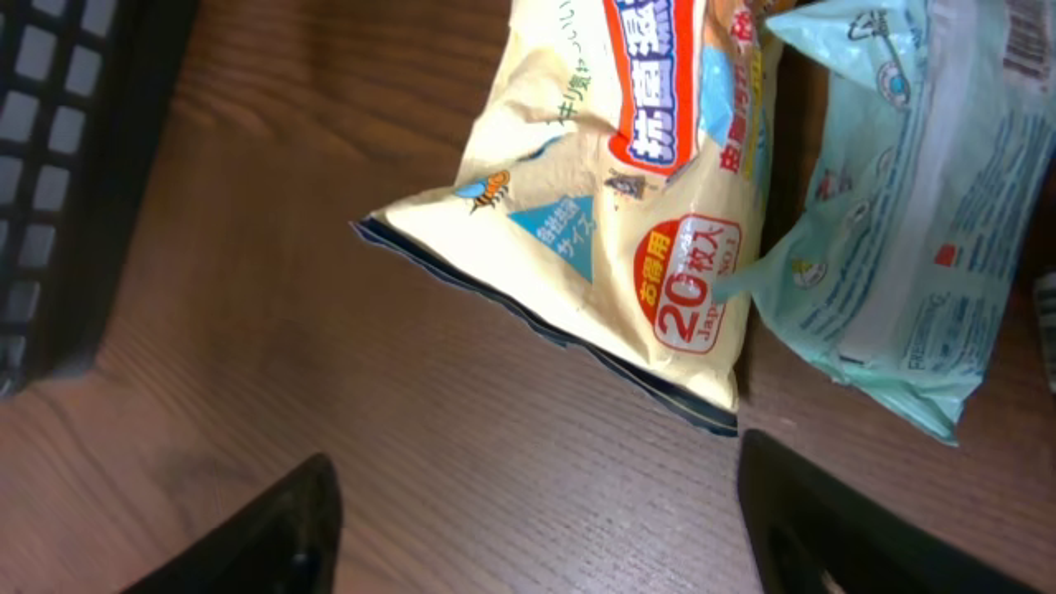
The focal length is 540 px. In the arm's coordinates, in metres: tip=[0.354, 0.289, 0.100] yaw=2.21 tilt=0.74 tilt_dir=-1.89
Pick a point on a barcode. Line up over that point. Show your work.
Barcode: pixel (1020, 65)
Spot straight below the gripper: (665, 436)
Offset right in the picture: about 0.095 m
Offset up in the picture: about 0.095 m
Picture right, in the arm's axes = (cos(yaw), sin(yaw)) = (cos(2.21), sin(2.21)) = (-0.597, 0.803)
Picture up, in the arm's axes = (-sin(yaw), cos(yaw)) = (-0.803, -0.597)
Move = offset right * picture right + offset up * picture up = 0.095 * (-0.597, 0.803) + 0.095 * (-0.803, -0.597) = (-0.133, 0.020) m
Goal = tip + move = (0.354, 0.289) + (-0.133, 0.020) = (0.221, 0.309) m
Distance to move = sqrt((-0.133)^2 + 0.020^2) = 0.134 m
Already lined up (within 0.02 m)? 0.134 >= 0.02, so no
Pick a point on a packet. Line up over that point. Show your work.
Packet: pixel (878, 287)
Spot straight below the gripper: (665, 436)
Offset right in the picture: about 0.062 m
Offset up in the picture: about 0.042 m
Picture right, in the arm's axes = (cos(yaw), sin(yaw)) = (cos(2.21), sin(2.21)) = (-0.597, 0.803)
Picture up, in the arm's axes = (-sin(yaw), cos(yaw)) = (-0.803, -0.597)
Move = offset right * picture right + offset up * picture up = 0.062 * (-0.597, 0.803) + 0.042 * (-0.803, -0.597) = (-0.071, 0.025) m
Goal = tip + move = (0.354, 0.289) + (-0.071, 0.025) = (0.283, 0.314) m
Distance to move = sqrt((-0.071)^2 + 0.025^2) = 0.075 m
Already lined up (within 0.02 m)? 0.075 >= 0.02, so no
